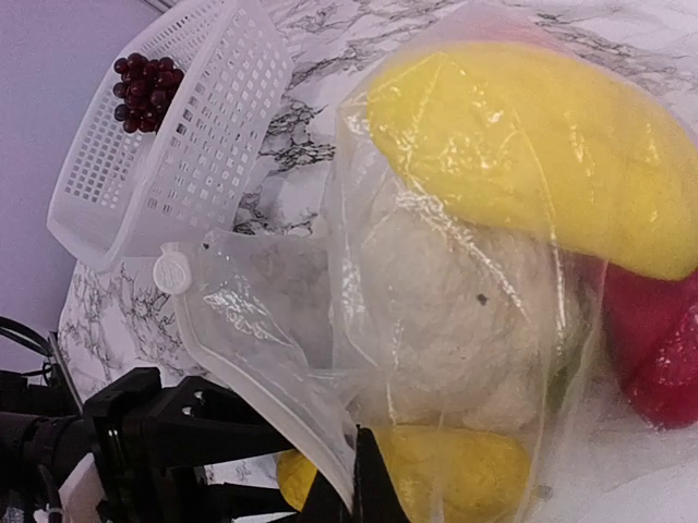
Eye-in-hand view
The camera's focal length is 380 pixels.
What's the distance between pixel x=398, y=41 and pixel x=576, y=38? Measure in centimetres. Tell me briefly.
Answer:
Pixel x=576, y=38 lies at a distance from pixel x=398, y=41 of about 13.5 cm.
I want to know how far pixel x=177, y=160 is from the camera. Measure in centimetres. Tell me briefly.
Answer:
Pixel x=177, y=160 appears at a camera distance of 21.7 cm.
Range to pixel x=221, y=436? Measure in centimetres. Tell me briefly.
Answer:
Relative to the camera, pixel x=221, y=436 sits at a depth of 12.9 cm.
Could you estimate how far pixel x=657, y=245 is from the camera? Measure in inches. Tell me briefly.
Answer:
Looking through the camera, pixel x=657, y=245 is about 3.5 in away.
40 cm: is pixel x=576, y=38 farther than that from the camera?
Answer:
No.
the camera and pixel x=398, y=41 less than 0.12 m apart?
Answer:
No.
